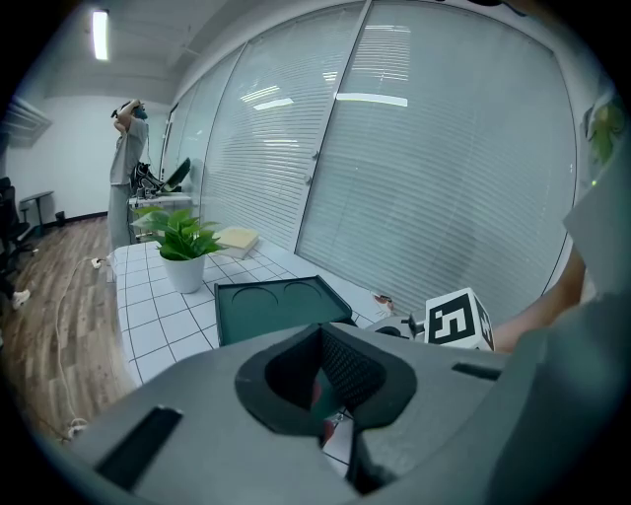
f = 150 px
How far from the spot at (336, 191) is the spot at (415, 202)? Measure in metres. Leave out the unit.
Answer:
0.288
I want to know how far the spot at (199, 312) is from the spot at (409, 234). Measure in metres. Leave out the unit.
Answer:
0.632
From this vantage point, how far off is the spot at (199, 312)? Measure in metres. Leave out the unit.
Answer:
0.255
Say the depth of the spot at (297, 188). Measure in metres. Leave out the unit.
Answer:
0.612
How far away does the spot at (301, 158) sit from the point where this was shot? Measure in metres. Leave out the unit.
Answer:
0.575
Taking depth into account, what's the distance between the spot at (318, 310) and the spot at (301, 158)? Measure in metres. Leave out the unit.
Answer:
0.599
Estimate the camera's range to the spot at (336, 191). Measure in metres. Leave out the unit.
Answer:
0.550
